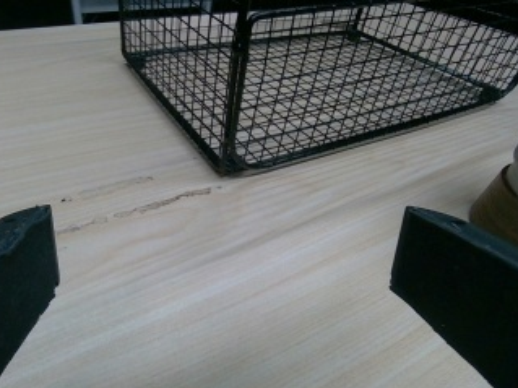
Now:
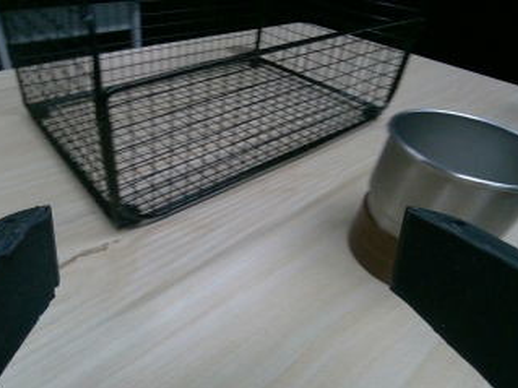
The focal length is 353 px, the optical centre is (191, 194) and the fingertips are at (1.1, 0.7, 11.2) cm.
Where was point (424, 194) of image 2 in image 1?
out of view
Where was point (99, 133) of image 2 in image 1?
[234, 63]
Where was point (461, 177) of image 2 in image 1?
out of view
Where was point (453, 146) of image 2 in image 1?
out of view
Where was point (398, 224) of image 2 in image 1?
out of view
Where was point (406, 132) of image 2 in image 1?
out of view
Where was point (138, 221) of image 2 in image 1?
[242, 171]
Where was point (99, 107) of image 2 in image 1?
[239, 34]
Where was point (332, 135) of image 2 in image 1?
[445, 112]
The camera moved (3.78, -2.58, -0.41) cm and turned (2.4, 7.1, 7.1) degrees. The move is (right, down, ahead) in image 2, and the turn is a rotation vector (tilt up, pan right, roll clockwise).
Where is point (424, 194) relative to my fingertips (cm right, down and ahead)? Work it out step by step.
Match in image 1: out of view, so can't triangulate
Estimated depth ~ 16.7 cm
Right of the camera = (x - centre x) * depth / focal length = (424 - 191) * 16.7 / 353 = 11.0 cm
Down from the camera = (y - centre y) * depth / focal length = (194 - 194) * 16.7 / 353 = 0.0 cm
Offset = (right, down, depth) - fingertips = (11.0, 0.0, 16.7) - (1.1, 0.7, 11.2) = (9.9, -0.7, 5.5) cm
Between the fingers? no
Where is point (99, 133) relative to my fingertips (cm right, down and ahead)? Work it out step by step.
Match in image 1: (234, 63)
Lens distortion: small
With the camera's turn undone = (234, 63) rotated by (-2.4, -7.1, -7.1) degrees = (175, 79)
Shift in x = 175 - 99 = 76 px
Pixels from centre = 175 - 191 = -16 px
Depth = (focal length * move right - pixels from centre * move ahead) / shift = (353 * 3.78 - (-16) * (-0.41)) / 76 = (1334.34 - 6.56) / 76 = 1327.78 / 76 = 17.5 cm
Right of the camera = (x - centre x) * depth / focal length = (99 - 191) * 17.5 / 353 = -4.6 cm
Down from the camera = (y - centre y) * depth / focal length = (133 - 194) * 17.5 / 353 = -3.0 cm
Offset = (right, down, depth) - fingertips = (-4.6, -3.0, 17.5) - (1.1, 0.7, 11.2) = (-5.7, -3.7, 6.3) cm
Between the fingers? no
